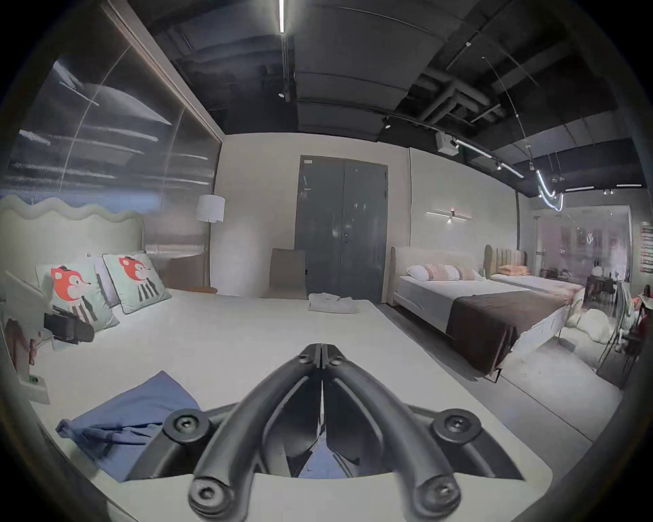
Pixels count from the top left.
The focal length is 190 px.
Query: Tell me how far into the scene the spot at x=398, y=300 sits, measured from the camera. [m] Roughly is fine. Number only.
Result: 2.73
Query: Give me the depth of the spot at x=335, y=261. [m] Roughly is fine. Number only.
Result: 2.97
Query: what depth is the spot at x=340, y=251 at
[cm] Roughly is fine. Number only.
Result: 297
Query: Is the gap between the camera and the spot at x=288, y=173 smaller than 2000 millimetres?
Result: no
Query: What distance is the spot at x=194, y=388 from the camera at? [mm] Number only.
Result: 372
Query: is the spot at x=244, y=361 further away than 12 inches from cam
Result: yes
